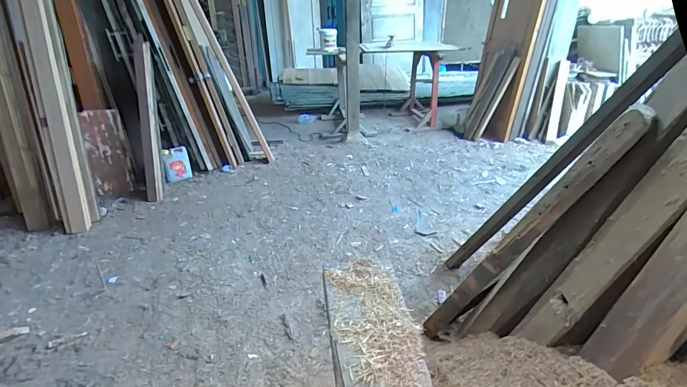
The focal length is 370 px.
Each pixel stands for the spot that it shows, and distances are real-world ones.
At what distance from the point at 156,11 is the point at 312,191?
1.525 m

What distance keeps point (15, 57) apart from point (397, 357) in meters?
2.523

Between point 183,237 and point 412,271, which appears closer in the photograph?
point 412,271

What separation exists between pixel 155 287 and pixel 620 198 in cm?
206.6

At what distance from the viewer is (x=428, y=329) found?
1591 millimetres

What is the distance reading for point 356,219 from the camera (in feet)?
8.613

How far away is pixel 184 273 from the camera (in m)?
2.066

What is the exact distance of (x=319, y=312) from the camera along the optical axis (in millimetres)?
1906

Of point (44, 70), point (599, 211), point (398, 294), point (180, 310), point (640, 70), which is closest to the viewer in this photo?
point (398, 294)

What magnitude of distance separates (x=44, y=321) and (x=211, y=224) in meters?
0.967

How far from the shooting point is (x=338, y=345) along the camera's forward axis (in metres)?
0.776

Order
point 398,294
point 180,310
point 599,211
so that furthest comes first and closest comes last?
point 180,310 → point 599,211 → point 398,294

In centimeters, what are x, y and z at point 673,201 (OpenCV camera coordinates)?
(72.6, 1.8, 82.0)

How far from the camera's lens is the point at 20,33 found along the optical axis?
1963mm

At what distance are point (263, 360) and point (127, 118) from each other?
1.880 meters

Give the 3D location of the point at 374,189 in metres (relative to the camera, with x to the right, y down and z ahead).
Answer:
(0.244, -0.032, 2.981)

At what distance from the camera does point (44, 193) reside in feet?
7.497

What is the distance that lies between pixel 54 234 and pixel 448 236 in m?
2.482

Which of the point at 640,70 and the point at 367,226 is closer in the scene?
the point at 640,70

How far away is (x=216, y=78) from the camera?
270.4 centimetres

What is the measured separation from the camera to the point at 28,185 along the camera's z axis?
7.442 feet

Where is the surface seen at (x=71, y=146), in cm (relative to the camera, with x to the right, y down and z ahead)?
(-167.5, -29.0, 229.2)

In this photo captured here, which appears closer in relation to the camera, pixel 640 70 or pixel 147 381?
pixel 640 70
